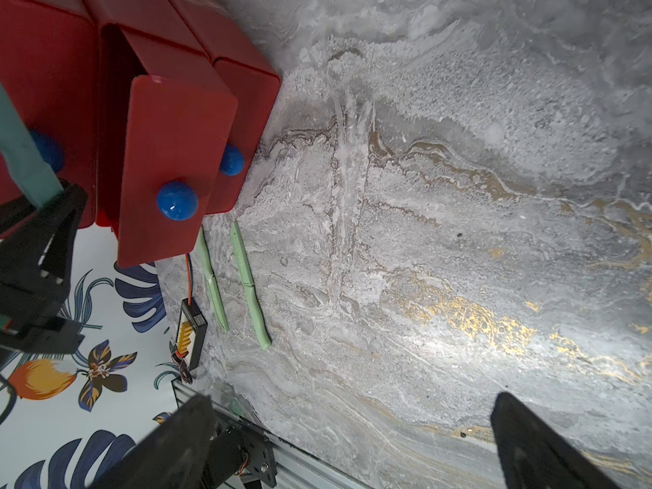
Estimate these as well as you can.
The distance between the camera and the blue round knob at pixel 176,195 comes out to 0.233 meters.
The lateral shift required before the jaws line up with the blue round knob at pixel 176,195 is 0.145 meters left.
